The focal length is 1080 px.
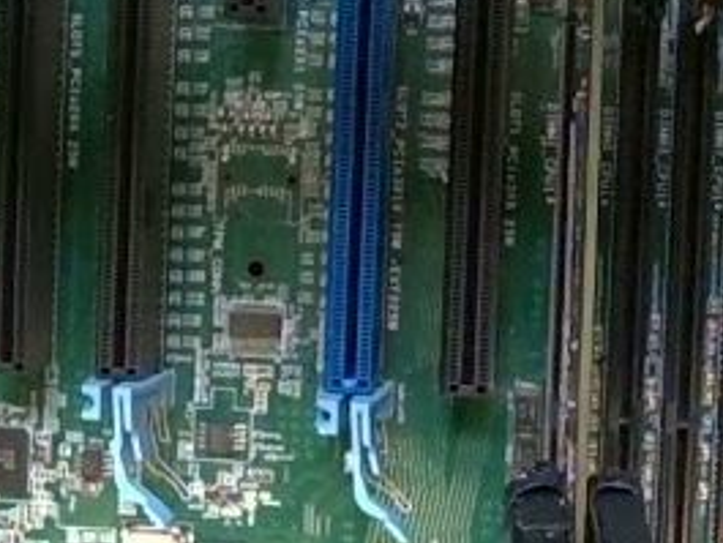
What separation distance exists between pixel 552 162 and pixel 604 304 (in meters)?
0.027

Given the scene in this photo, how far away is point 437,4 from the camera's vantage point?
194mm

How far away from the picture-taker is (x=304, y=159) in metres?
0.200

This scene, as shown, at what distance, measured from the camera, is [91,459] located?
0.209 metres

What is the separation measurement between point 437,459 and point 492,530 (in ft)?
0.054

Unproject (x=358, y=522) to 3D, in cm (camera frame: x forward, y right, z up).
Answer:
(20.2, 0.0, -4.6)

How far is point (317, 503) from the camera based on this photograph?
203 mm

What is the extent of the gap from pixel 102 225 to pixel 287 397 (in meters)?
0.046

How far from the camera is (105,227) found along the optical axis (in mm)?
199

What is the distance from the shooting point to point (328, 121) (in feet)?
0.651

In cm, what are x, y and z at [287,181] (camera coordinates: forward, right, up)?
(20.0, -1.3, 1.7)

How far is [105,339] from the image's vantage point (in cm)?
19.8

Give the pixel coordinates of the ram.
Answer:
(587, 203)

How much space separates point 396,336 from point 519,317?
0.023 m

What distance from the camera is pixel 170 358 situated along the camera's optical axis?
20.6 centimetres
